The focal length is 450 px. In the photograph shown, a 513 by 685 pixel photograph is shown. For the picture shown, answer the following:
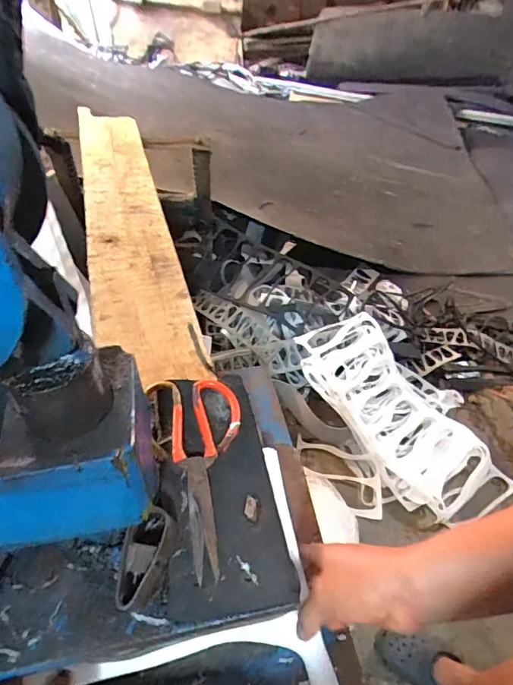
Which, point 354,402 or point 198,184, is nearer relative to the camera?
point 354,402

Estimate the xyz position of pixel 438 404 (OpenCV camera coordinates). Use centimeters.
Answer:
(62.2, 21.2, 152.5)

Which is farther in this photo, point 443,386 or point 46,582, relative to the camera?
point 443,386

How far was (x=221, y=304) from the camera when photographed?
1.598 meters

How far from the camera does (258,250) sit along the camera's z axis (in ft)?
5.884

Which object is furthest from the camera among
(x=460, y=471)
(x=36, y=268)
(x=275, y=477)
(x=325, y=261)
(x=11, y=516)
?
(x=325, y=261)

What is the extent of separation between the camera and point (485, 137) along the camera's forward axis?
94.32 inches

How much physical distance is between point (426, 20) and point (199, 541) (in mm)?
2586

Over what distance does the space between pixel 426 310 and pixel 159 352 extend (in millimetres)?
1303

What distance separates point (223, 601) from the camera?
0.365 metres

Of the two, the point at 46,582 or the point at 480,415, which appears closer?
the point at 46,582

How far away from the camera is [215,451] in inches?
17.80

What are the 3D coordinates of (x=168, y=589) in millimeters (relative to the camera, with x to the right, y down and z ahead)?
(-75, 209, 377)

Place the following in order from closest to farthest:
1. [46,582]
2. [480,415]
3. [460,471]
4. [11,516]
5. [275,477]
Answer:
[11,516]
[46,582]
[275,477]
[460,471]
[480,415]

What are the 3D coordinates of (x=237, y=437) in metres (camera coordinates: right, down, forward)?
(-0.020, 0.099, 0.468)

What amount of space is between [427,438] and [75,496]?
1.289 meters

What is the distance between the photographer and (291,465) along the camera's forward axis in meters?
0.590

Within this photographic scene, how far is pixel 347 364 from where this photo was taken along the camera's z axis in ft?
4.796

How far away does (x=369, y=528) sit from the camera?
1.297 metres

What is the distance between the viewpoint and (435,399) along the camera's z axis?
1.537 metres

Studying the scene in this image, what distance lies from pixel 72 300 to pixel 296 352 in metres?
1.283

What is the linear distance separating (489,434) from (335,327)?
59.3 centimetres

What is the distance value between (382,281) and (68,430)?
164.2 centimetres
